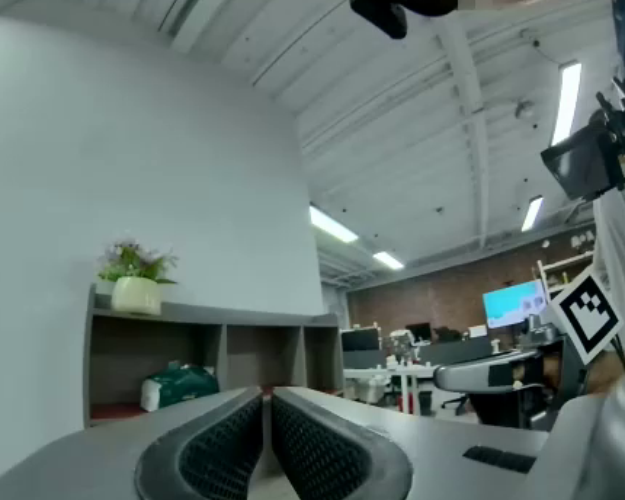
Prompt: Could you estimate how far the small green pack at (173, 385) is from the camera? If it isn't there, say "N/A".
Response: 0.33 m

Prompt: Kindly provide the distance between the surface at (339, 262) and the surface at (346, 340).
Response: 1.69 m

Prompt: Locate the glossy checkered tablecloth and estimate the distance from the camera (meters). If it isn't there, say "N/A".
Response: N/A

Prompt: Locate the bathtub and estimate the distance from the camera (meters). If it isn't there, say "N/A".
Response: N/A

